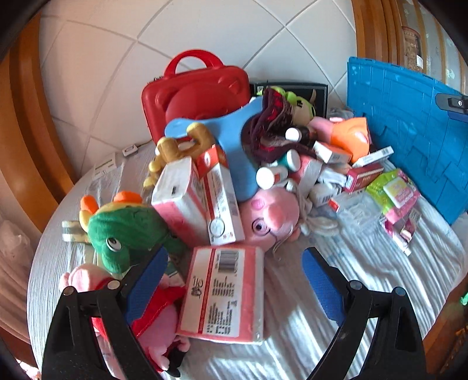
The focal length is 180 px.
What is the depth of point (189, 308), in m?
0.16
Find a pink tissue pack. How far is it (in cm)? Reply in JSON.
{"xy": [224, 292], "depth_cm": 16.9}
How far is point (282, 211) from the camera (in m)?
0.23
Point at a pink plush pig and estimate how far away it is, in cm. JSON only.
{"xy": [272, 215], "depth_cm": 21.2}
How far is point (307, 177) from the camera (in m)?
0.28
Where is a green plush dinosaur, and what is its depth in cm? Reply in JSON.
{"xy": [122, 227], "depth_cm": 17.9}
